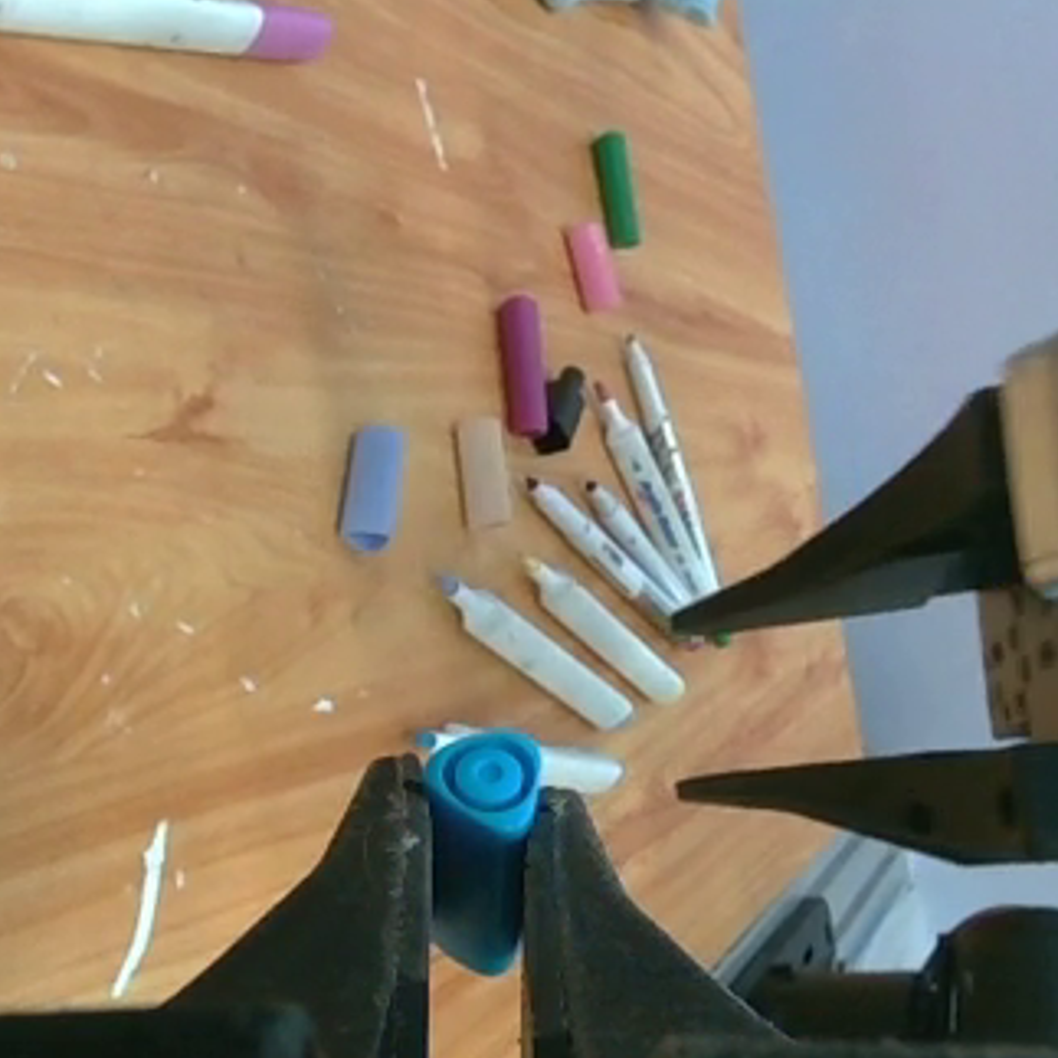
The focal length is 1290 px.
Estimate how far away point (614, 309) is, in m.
0.483
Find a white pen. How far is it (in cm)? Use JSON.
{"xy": [653, 411], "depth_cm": 48.6}
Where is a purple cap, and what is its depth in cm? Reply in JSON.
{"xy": [371, 502], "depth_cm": 30.9}
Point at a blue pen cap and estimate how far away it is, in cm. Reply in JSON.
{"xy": [479, 781], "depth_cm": 12.5}
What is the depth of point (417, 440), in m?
0.347
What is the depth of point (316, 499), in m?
0.304
